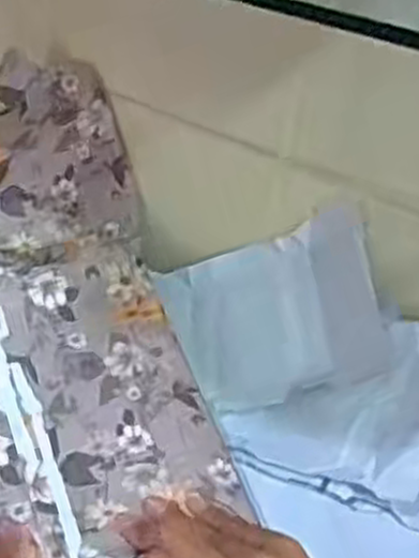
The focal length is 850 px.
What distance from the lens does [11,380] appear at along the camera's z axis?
524mm

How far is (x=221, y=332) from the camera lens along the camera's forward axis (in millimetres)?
629

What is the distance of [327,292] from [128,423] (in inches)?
6.82

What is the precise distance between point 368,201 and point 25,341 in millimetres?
242

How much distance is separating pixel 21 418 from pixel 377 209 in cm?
26.6

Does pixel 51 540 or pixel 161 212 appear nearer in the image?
pixel 51 540

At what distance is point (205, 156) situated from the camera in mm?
615

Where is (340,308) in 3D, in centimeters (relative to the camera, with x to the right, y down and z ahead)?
(8.9, 2.1, 59.3)

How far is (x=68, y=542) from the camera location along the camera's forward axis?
1.506 feet

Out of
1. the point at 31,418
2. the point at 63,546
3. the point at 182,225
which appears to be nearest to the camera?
the point at 63,546

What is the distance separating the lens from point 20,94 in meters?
0.540

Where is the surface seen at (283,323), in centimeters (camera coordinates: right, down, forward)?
(5.2, 3.2, 60.6)

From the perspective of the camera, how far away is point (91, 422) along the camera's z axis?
1.678 feet

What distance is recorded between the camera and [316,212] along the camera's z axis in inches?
23.38

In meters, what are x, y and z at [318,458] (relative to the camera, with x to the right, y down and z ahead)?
(0.070, 0.117, 0.556)

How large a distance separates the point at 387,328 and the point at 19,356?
0.809 ft

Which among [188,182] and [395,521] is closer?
[395,521]

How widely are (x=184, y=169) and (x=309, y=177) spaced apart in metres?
0.093

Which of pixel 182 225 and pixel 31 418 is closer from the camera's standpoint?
pixel 31 418

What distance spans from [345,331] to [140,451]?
173 millimetres

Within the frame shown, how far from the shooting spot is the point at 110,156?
60.6 centimetres

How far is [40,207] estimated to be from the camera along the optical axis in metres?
0.595

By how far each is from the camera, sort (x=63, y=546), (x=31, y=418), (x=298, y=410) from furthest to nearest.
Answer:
(x=298, y=410)
(x=31, y=418)
(x=63, y=546)
